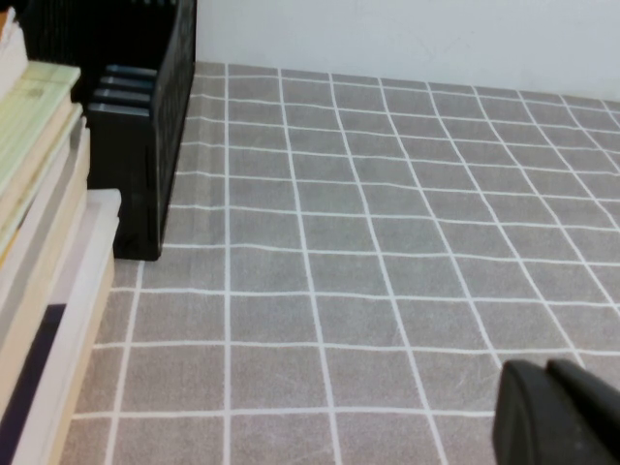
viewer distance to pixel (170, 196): 14.9in
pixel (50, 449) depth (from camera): 8.2in
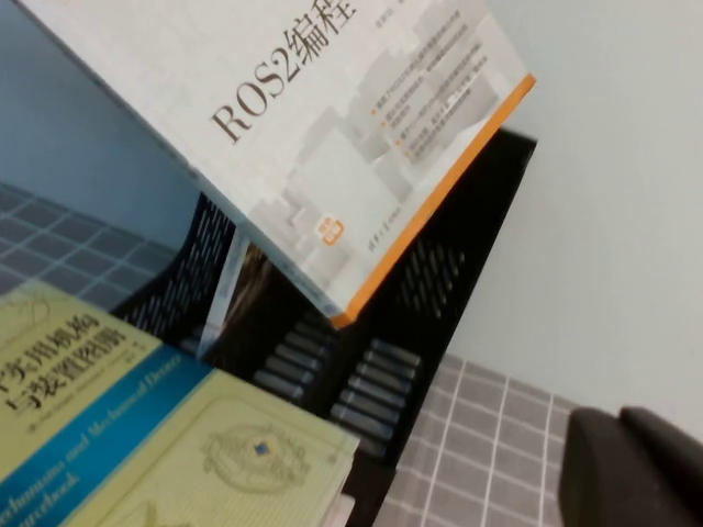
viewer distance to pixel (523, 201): 24.2in
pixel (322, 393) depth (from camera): 21.1in
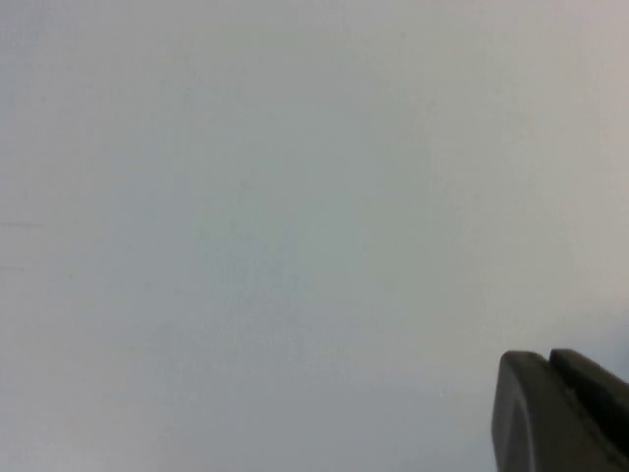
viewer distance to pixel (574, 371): 3.9in
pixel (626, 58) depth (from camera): 12.1in
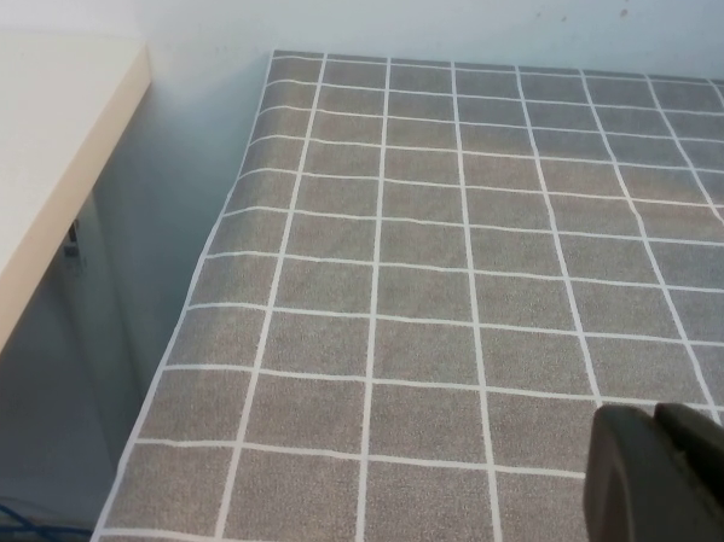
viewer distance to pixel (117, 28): 22.5in
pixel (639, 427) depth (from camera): 4.0in
